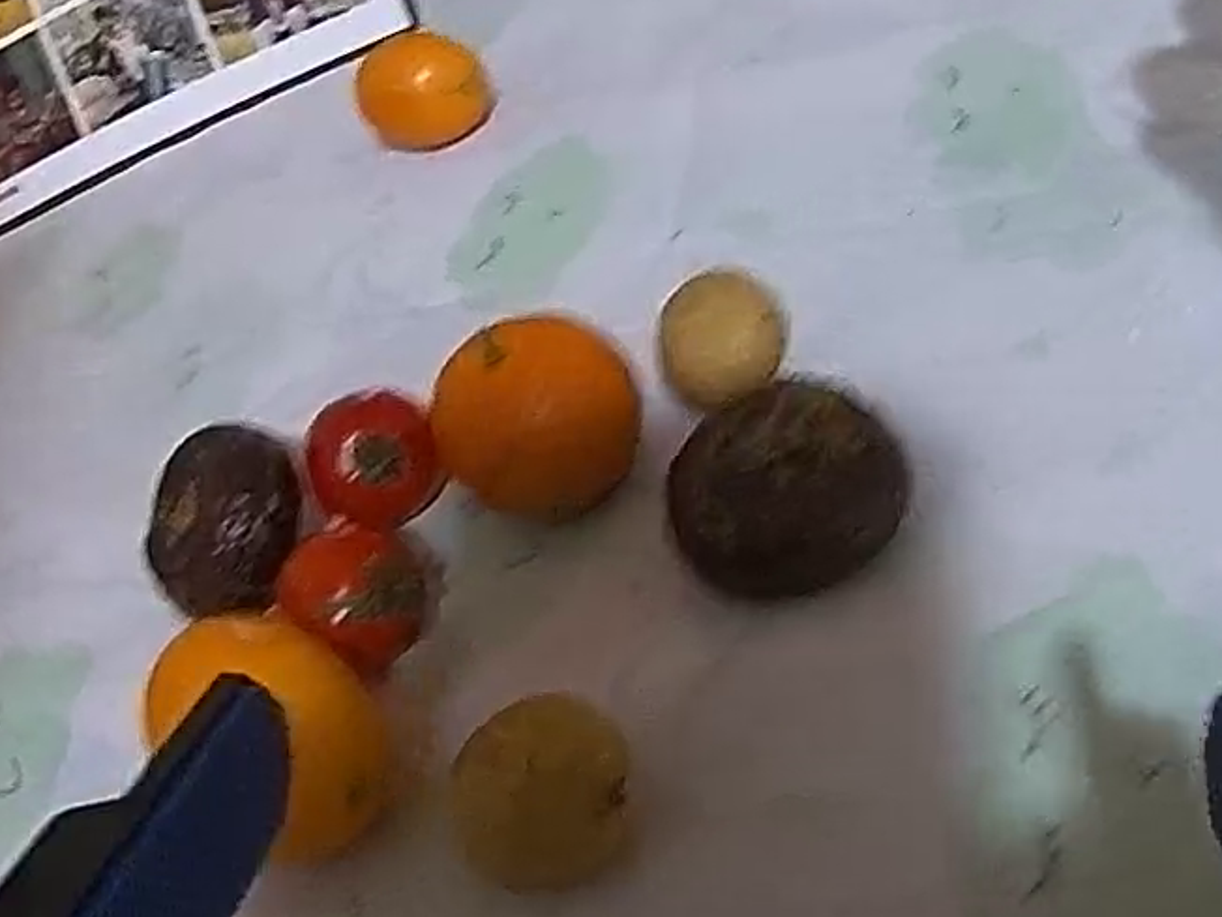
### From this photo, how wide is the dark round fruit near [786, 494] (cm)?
3.8 centimetres

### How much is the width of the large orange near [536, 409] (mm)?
38 millimetres

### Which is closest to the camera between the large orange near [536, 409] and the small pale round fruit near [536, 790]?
The small pale round fruit

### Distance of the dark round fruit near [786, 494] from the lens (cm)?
17.7 centimetres

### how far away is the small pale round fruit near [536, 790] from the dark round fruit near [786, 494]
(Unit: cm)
5.9 centimetres

